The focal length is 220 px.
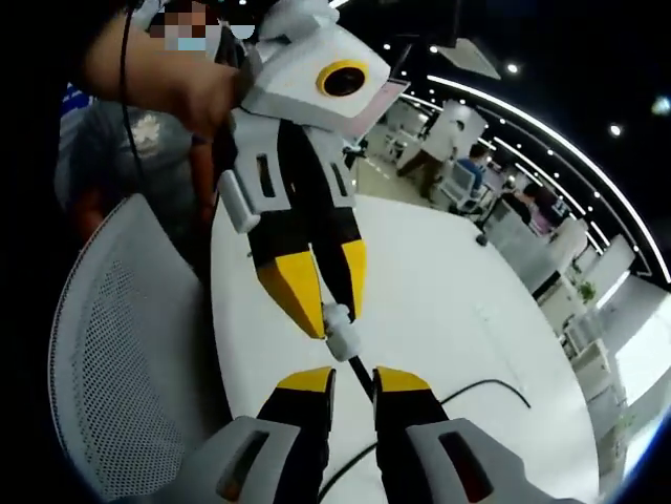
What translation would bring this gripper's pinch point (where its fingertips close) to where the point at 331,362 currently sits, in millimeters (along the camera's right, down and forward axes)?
(-23, 79, 158)

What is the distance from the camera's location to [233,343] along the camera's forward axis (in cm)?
24.4

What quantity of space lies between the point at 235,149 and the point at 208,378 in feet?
0.852

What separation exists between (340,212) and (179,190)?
65.1 cm

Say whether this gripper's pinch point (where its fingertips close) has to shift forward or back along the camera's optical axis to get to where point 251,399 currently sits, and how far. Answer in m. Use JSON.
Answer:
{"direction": "forward", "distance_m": 0.080}

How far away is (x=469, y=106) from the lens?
381.8 cm

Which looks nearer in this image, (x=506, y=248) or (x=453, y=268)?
(x=453, y=268)

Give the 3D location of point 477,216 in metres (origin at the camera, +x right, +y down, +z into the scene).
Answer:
(1.949, -0.649, 2.815)

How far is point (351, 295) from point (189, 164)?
69.1 cm

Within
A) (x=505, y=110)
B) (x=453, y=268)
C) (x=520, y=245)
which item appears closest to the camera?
(x=453, y=268)

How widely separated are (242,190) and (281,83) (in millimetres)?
55

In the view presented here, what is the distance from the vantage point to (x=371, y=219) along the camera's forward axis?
24.02 inches

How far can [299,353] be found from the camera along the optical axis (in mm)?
276

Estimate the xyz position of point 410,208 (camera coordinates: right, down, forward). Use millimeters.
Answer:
(249, -201, 809)

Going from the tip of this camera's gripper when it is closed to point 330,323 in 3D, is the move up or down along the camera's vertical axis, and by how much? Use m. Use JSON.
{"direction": "up", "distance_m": 0.027}

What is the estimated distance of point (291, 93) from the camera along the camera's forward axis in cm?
8.6

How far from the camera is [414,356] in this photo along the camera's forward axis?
13.47 inches

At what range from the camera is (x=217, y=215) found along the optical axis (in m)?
0.383

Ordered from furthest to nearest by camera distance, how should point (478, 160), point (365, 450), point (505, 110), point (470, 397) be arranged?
1. point (505, 110)
2. point (478, 160)
3. point (470, 397)
4. point (365, 450)

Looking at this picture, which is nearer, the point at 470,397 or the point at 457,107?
the point at 470,397

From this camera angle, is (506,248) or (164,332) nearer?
(164,332)

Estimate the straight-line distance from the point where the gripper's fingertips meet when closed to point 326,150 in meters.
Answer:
0.138

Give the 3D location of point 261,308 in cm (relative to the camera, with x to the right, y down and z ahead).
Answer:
(-12.1, 6.8, 29.9)

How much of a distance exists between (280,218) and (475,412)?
0.449 m

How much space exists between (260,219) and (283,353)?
22.5 cm

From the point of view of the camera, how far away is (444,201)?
3130mm

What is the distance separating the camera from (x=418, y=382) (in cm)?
8.1
